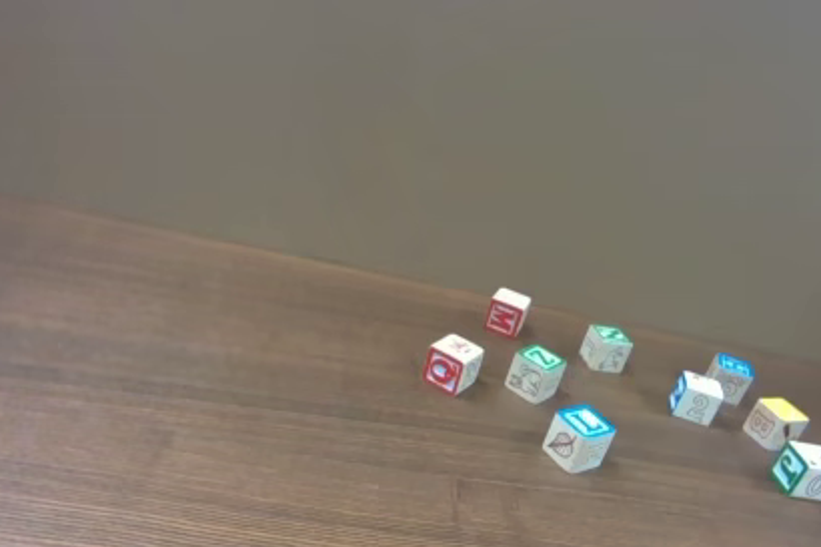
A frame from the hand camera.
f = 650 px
- Moving the numeral cube at (805, 469) horizontally to reach the cream cube at (605, 347): right or left?
- left
- I'm trying to figure out the layout here. Is the white cube at (453, 361) on the left or the right of the numeral cube at (805, 469) in the photo?
- left
- With the gripper camera view in mind, would the white cube at (453, 361) be narrower than 9 centimetres? Answer yes or no.
- yes
- In image coordinates, must the numeral cube at (805, 469) move up or down to reach the cream cube at (605, 347)?
- up
